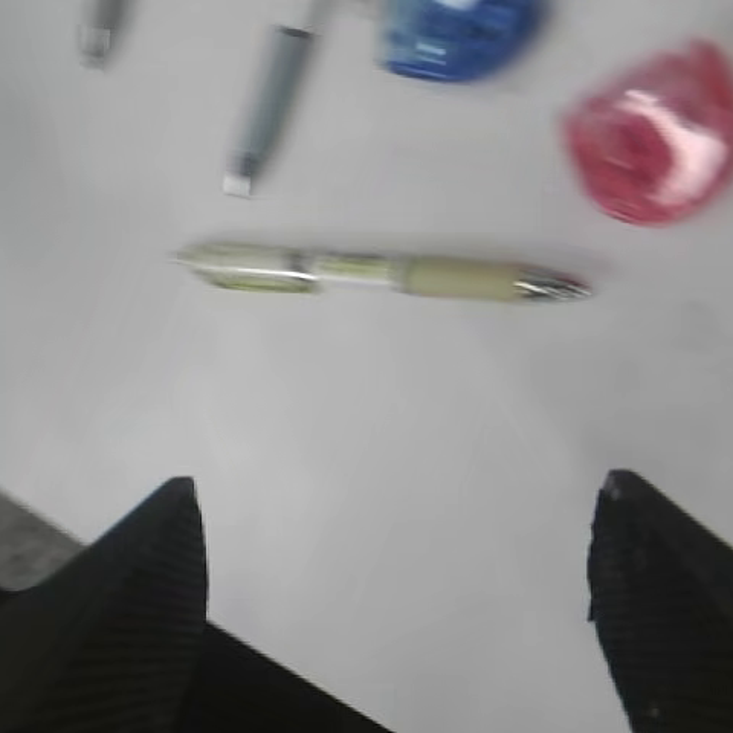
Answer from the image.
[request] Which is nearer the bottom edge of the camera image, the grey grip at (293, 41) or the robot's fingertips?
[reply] The robot's fingertips.
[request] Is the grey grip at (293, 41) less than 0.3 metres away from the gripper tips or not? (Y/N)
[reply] Y.
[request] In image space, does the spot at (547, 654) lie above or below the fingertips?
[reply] Below.
